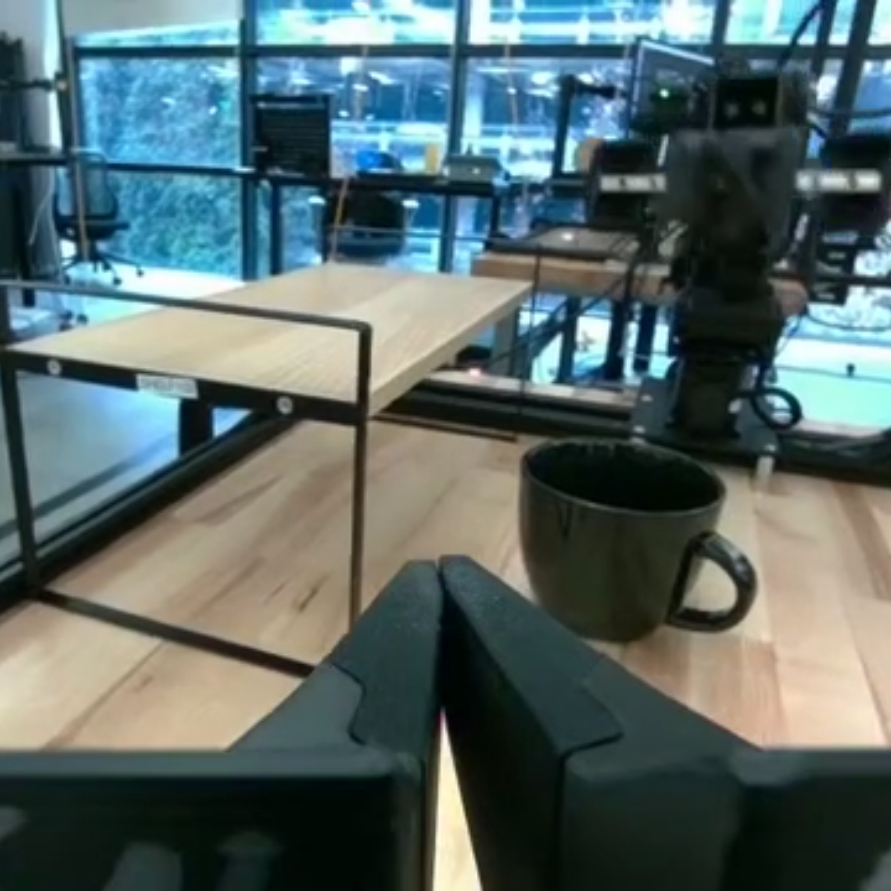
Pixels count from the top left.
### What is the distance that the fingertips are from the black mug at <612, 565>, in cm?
32.8 cm.

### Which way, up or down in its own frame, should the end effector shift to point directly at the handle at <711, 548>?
Down.

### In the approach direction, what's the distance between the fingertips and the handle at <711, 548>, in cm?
27.6 cm.

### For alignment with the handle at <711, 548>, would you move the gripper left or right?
Right.

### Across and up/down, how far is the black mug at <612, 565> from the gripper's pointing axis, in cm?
Right 11.9 cm, down 13.9 cm.

